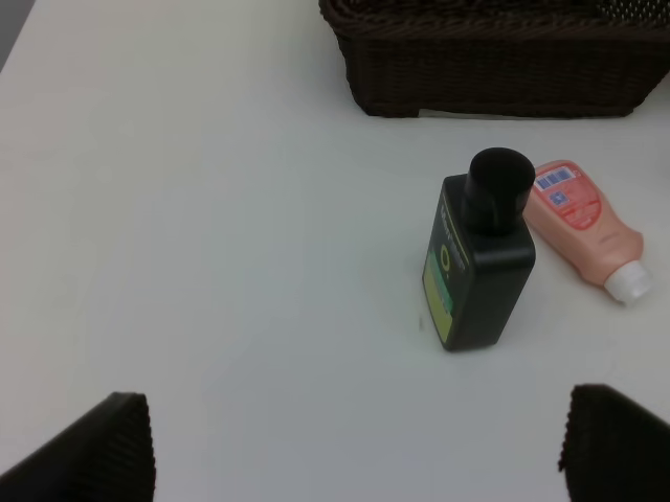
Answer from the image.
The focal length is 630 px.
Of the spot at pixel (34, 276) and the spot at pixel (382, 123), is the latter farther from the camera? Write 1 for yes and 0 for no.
1
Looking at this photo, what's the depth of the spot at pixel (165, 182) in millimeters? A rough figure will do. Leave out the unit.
483
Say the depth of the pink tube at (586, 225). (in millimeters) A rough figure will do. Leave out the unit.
431
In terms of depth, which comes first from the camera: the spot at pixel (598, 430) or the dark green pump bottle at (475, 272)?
spot at pixel (598, 430)
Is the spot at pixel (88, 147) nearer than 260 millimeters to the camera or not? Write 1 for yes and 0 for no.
0
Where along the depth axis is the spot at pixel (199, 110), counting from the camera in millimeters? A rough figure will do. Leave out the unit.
532
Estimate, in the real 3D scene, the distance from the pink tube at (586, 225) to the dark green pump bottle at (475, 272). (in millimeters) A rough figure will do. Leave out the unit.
141
